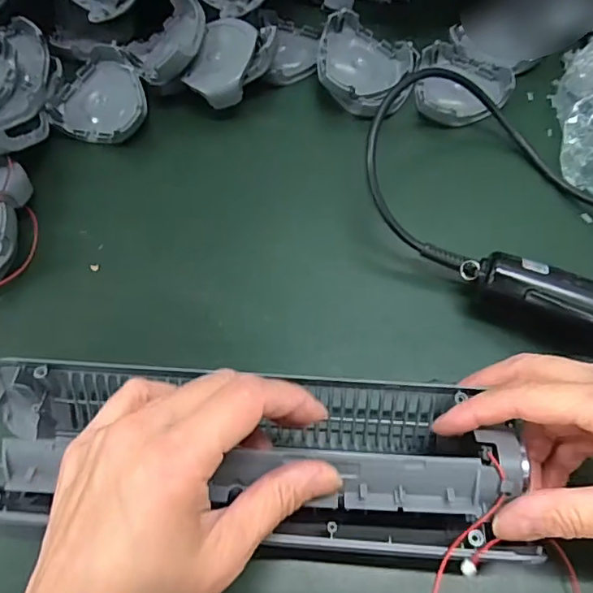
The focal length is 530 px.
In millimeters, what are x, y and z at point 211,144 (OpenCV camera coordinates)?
(-73, -131, 457)

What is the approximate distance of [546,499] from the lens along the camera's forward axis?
9.54 inches

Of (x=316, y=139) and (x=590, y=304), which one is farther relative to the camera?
(x=316, y=139)

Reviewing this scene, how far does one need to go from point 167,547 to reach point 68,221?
0.961ft

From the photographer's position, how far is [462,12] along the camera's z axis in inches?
19.16

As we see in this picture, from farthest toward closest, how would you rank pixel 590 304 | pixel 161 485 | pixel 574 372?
pixel 590 304 → pixel 574 372 → pixel 161 485

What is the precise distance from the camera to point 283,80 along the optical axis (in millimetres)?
463

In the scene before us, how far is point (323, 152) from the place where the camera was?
44.9cm

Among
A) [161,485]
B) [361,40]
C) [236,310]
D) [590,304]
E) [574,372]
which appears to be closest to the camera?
[161,485]

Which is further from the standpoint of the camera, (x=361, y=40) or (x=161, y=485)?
(x=361, y=40)

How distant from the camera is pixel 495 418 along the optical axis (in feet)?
0.85

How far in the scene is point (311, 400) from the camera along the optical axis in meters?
0.24

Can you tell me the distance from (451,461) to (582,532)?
0.06 meters

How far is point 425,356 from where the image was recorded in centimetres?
35.9

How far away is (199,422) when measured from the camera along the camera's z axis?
20.4cm

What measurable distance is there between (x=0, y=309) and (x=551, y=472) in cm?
37.0

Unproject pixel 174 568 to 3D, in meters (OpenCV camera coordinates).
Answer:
(-0.044, 0.099, 0.193)

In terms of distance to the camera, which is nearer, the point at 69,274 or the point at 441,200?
the point at 69,274

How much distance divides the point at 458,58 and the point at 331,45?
113 mm

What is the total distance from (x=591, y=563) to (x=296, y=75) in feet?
1.38

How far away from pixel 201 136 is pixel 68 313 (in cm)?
19.1

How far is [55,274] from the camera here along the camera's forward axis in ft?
1.27

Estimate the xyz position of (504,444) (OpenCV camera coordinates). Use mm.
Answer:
(106, 75, 269)
